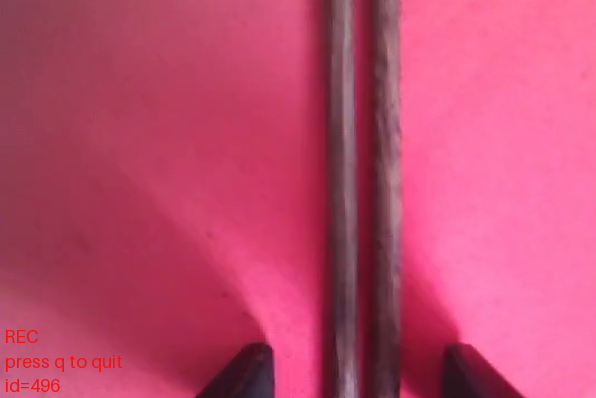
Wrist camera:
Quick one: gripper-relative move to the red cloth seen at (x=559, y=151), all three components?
right: 4.6 centimetres / up: 4.5 centimetres / forward: 2.0 centimetres
